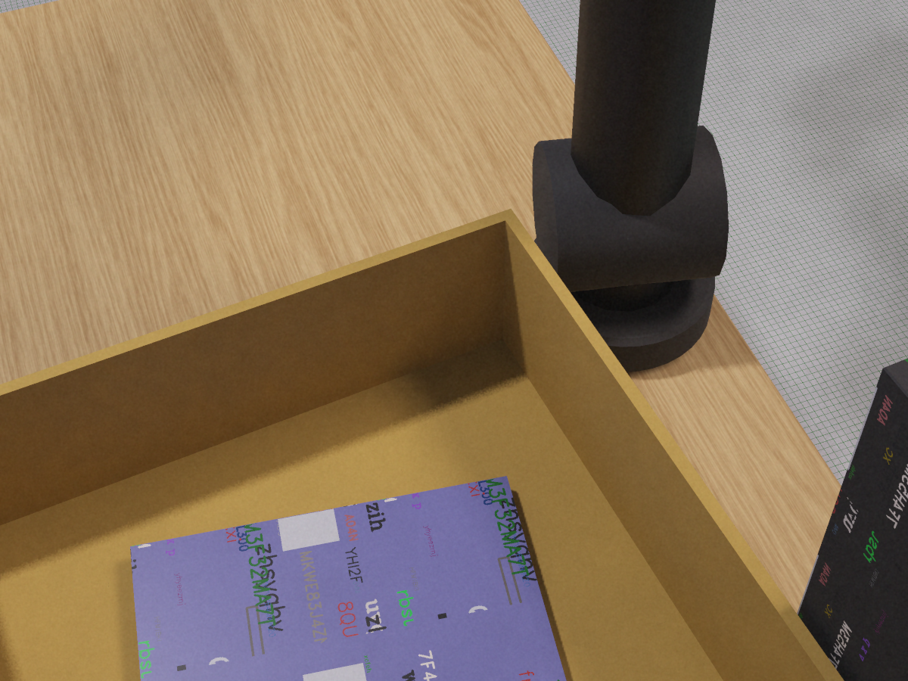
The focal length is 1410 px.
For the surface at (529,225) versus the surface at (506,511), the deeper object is the surface at (529,225).
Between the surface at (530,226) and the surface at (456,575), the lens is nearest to the surface at (456,575).
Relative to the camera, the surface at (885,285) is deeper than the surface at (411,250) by 37.3 inches.
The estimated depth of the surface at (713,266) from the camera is 36.2 inches.
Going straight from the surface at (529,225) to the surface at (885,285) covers 36.1 inches.
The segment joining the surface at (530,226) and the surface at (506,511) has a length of 10.5 inches.
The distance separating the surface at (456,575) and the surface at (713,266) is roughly 10.3 inches.
